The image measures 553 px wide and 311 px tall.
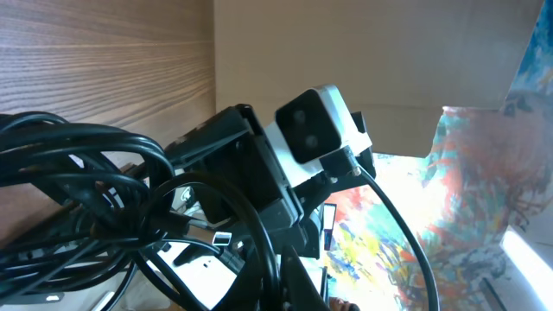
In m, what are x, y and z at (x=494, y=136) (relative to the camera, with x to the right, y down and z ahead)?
(1.599, -0.143, 2.037)

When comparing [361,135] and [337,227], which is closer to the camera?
[361,135]

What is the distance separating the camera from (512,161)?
2064mm

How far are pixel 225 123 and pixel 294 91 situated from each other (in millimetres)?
664

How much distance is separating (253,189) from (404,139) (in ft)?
2.420

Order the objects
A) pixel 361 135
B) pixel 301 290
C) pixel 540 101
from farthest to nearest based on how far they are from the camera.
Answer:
pixel 540 101 → pixel 361 135 → pixel 301 290

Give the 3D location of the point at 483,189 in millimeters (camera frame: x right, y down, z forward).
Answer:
(1629, 262, 2189)

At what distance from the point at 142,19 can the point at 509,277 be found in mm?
2979

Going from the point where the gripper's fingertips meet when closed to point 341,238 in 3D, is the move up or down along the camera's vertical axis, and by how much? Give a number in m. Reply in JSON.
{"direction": "down", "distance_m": 0.695}

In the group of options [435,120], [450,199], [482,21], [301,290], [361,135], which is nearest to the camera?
[301,290]

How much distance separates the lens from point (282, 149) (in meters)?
0.193

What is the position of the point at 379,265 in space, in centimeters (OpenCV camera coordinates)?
(92.7, 98.6, 251.6)

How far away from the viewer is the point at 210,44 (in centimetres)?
79.3

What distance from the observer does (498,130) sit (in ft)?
6.612

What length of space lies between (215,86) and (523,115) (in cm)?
220.0

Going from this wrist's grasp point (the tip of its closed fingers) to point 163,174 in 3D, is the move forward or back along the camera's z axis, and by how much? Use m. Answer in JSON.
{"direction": "forward", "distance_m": 0.048}

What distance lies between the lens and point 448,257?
2.464m

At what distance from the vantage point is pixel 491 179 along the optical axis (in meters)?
2.149

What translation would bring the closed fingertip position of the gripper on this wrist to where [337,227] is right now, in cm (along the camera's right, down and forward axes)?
(53.4, 59.5, 237.8)

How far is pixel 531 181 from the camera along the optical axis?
6.827 feet

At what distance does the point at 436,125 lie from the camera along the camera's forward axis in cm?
78.1

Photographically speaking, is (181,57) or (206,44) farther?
(206,44)

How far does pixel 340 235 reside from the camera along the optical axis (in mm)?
2496

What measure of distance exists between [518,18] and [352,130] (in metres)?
0.746

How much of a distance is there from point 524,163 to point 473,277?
112.2cm

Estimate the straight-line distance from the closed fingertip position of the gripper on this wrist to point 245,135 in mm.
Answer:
107

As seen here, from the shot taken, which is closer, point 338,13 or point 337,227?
point 338,13
